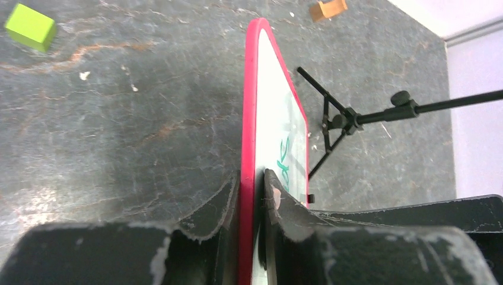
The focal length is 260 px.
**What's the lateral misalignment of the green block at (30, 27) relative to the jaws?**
left 19.0 centimeters

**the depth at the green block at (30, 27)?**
21.8 centimeters

